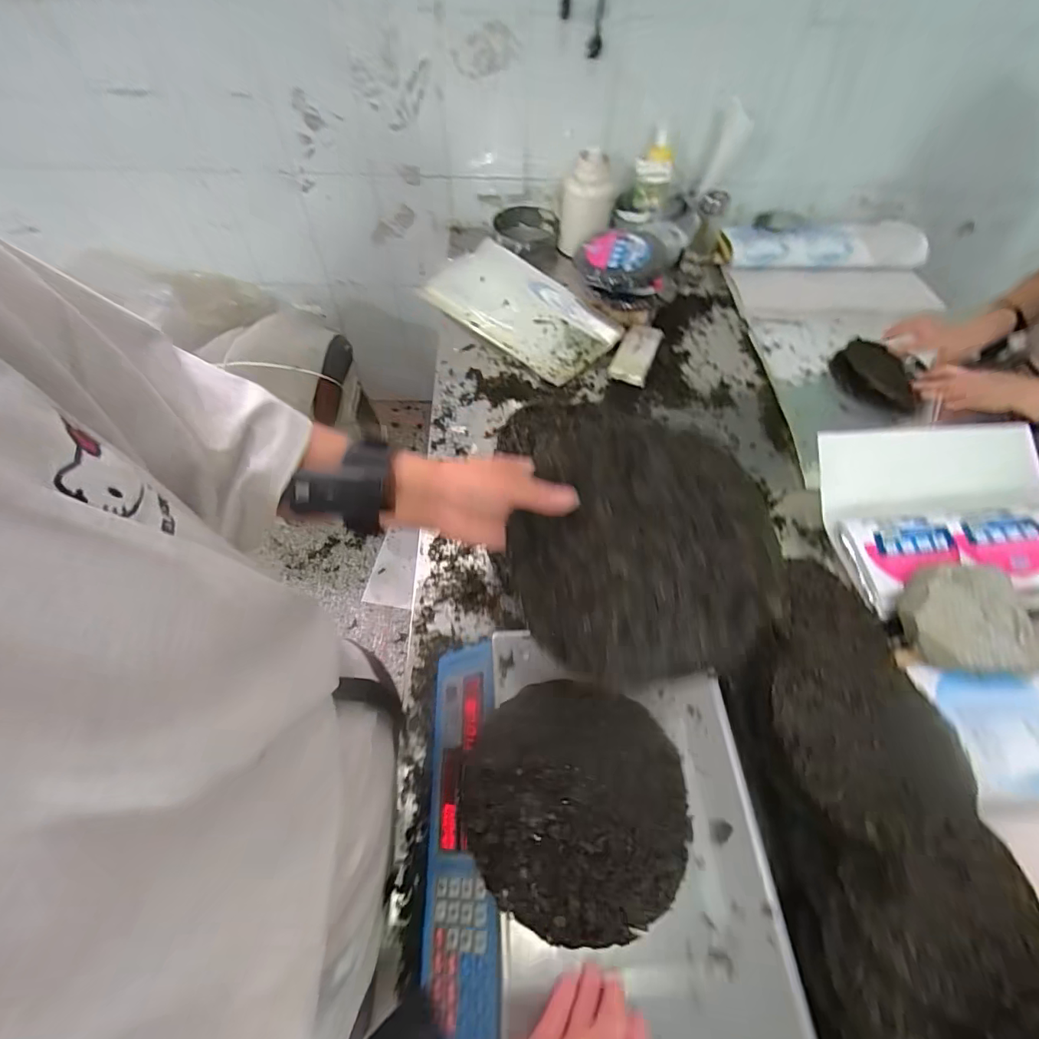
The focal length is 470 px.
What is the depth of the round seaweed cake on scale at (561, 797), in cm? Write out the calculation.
Endpoints: (573, 678), (573, 949)
Real span ≈ 23.5 cm
Apparent span = 949 − 678 = 271 px
Depth = focal length × real span ÷ apparent span = 470 × 23.5 ÷ 271 = 40.8 cm
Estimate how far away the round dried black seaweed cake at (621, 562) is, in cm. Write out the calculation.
Endpoints: (634, 413), (634, 687)
Real span ≈ 20.4 cm
Apparent span = 687 − 413 = 274 px
Depth = focal length × real span ÷ apparent span = 470 × 20.4 ÷ 274 = 35.0 cm
